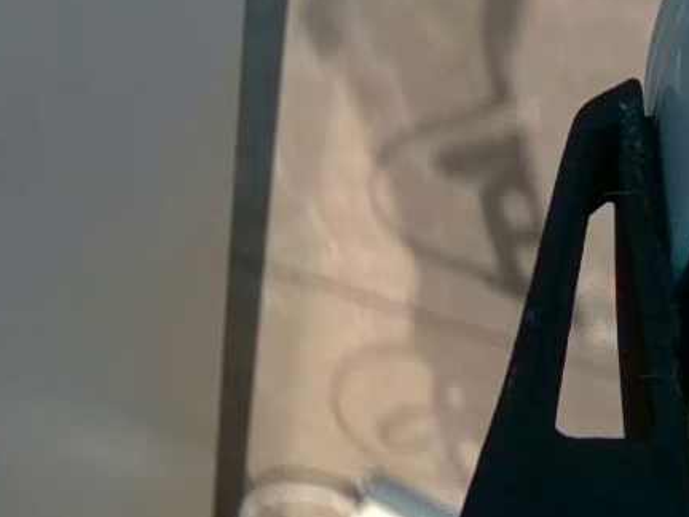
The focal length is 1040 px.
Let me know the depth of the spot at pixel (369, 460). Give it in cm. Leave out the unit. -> 89
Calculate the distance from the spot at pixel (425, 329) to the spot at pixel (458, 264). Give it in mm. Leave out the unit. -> 71
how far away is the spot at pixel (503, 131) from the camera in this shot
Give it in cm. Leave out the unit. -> 66
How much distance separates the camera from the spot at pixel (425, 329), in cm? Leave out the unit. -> 78
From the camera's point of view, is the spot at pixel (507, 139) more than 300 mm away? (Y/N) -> Y
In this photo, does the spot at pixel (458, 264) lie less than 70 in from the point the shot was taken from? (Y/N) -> Y
